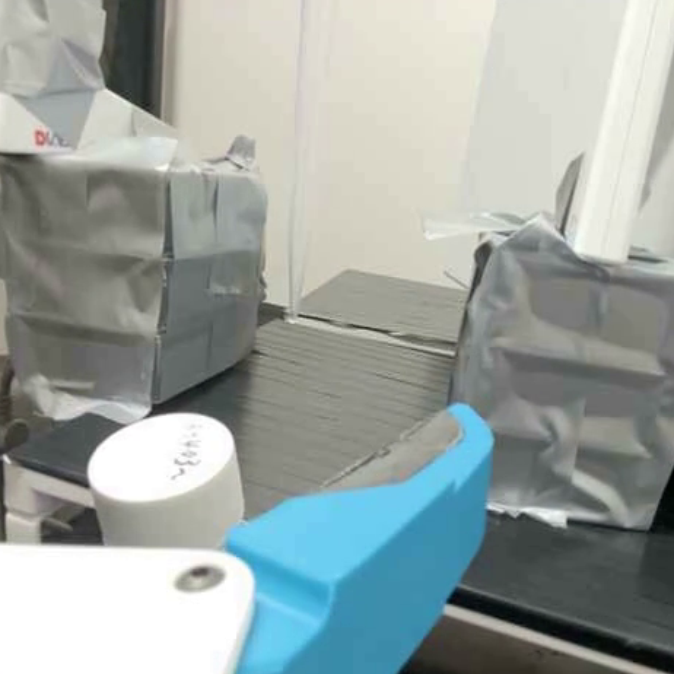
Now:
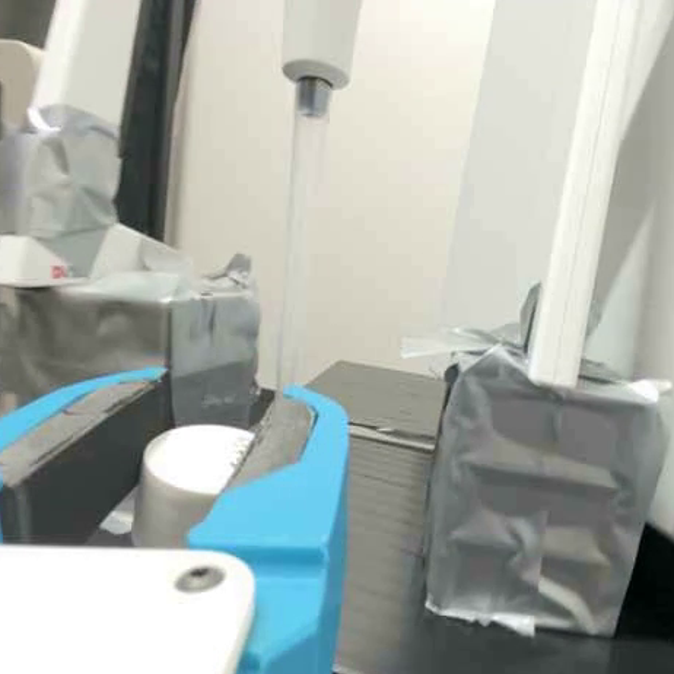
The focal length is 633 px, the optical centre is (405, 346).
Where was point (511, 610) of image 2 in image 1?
[541, 503]
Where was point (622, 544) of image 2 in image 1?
[665, 435]
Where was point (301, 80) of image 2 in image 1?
out of view
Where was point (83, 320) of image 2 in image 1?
[72, 192]
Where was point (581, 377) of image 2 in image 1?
[629, 255]
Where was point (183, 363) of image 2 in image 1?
[184, 244]
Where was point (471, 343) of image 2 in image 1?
[502, 226]
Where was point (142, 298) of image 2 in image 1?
[136, 166]
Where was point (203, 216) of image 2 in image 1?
[201, 118]
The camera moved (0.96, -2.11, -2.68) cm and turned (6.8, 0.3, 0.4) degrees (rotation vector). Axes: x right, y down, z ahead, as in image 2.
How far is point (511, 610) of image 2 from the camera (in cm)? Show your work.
In image 1: (541, 503)
Lens distortion: small
Without the rotation = (541, 503) rotated by (-6.8, -0.3, -0.4) degrees = (544, 584)
Disparity in x = 544 - 511 = 33 px
Pixels from centre = 544 - 405 = 139 px
Depth = (focal length * move right - pixels from centre * move ahead) / disparity = (633 * 0.96 - 139 * (-2.68)) / 33 = (607.68 - (-372.52)) / 33 = 980.2 / 33 = 29.7 cm
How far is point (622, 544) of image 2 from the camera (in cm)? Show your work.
In image 1: (665, 435)
Lens distortion: small
Without the rotation = (665, 435) rotated by (-6.8, -0.3, -0.4) degrees = (668, 511)
Disparity in x = 668 - 622 = 46 px
Pixels from centre = 668 - 405 = 263 px
Depth = (focal length * move right - pixels from centre * move ahead) / disparity = (633 * 0.96 - 263 * (-2.68)) / 46 = (607.68 - (-704.84)) / 46 = 1312.52 / 46 = 28.5 cm
